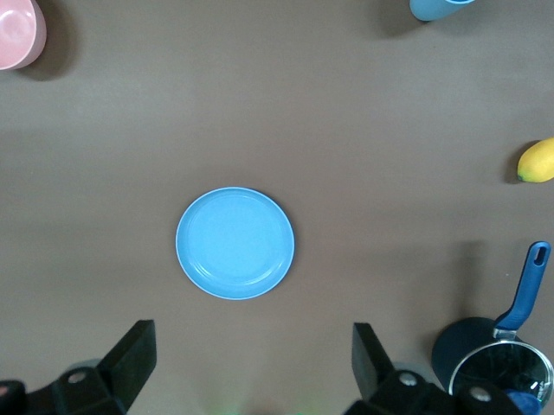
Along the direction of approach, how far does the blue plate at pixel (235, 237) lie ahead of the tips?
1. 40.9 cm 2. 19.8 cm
1
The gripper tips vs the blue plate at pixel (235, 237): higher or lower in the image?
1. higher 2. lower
2
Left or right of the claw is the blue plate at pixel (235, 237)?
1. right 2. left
2
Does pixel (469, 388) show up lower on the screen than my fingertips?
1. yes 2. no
1
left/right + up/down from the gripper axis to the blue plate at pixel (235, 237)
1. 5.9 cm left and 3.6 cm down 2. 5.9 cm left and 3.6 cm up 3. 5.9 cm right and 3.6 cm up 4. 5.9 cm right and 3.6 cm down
1
